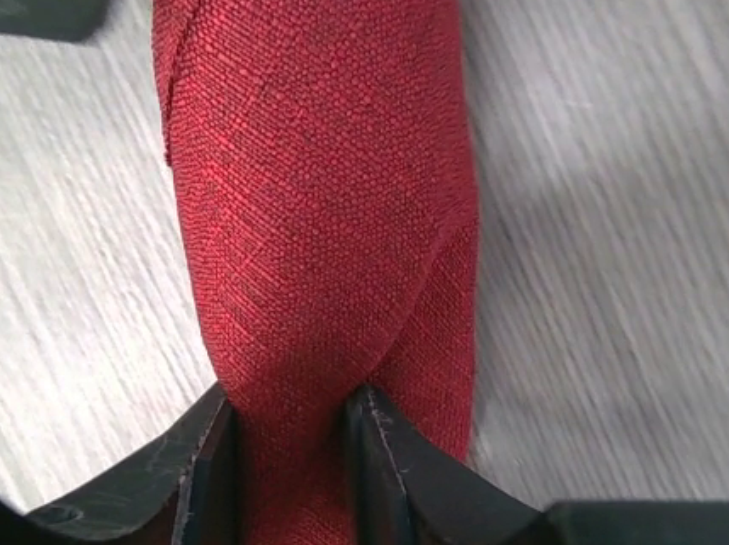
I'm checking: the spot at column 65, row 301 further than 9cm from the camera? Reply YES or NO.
YES
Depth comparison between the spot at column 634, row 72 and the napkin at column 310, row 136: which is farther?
The spot at column 634, row 72
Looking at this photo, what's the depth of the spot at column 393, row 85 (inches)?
4.4in
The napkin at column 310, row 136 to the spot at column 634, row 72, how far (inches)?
2.6in
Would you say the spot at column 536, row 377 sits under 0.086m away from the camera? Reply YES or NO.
NO
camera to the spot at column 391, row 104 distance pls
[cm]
11.3cm
